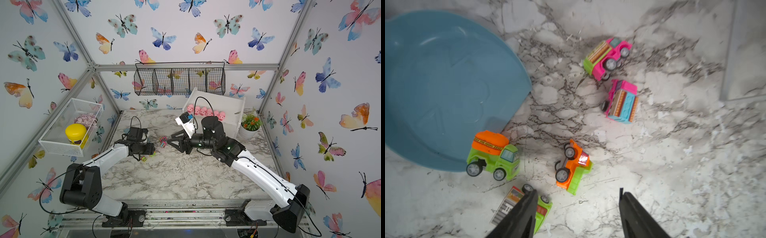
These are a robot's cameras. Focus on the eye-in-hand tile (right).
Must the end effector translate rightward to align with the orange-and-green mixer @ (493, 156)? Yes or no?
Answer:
no
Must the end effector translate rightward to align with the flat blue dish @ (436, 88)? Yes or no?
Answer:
no
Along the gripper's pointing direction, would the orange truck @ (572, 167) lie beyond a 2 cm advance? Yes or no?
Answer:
yes
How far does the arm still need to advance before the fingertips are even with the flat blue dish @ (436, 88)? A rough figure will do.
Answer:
8 cm ahead.
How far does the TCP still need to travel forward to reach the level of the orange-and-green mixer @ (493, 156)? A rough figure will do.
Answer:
4 cm forward.
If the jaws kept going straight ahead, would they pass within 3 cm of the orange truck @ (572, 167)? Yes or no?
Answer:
yes
